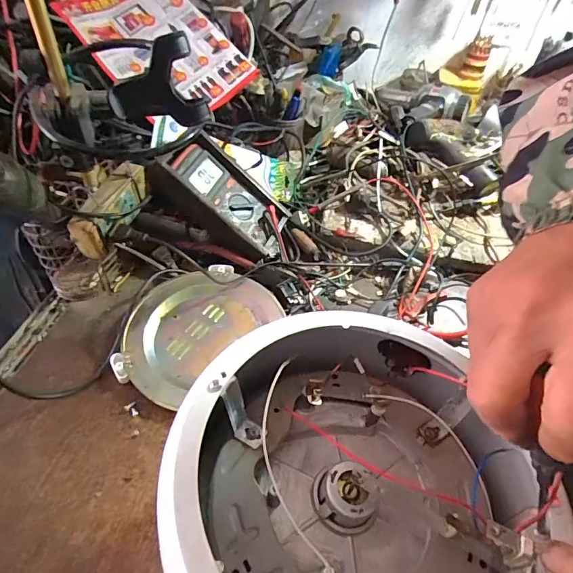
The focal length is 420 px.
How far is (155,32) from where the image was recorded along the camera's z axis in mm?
764

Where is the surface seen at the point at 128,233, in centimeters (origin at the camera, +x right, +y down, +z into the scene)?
(-19.6, -6.6, 51.9)

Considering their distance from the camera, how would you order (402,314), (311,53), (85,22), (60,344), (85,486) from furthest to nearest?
(311,53) > (85,22) > (402,314) > (60,344) > (85,486)

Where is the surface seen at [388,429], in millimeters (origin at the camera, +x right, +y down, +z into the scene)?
(87, 121, 357)

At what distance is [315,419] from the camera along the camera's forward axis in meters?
0.347

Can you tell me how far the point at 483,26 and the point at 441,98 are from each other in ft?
0.652

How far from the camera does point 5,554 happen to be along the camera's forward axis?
387mm

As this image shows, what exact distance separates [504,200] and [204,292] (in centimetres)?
41.9

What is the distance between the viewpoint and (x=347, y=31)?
1009mm

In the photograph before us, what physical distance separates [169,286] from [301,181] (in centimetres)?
33.5

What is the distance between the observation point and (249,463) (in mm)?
307

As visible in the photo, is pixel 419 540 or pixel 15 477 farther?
pixel 15 477

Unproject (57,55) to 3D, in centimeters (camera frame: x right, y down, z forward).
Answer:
(-24.1, -24.3, 44.0)

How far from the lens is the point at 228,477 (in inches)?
11.82

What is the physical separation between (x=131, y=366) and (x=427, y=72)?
0.965 meters

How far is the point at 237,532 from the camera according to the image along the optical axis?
276 millimetres

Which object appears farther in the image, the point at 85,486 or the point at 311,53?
the point at 311,53

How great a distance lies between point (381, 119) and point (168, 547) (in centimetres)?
84.3

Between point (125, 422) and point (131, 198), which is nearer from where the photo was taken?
point (125, 422)

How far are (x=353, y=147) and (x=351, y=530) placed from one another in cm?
67.4

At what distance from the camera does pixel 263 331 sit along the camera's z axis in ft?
1.081

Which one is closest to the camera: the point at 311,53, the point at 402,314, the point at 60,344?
the point at 60,344

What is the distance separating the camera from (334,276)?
0.653 meters
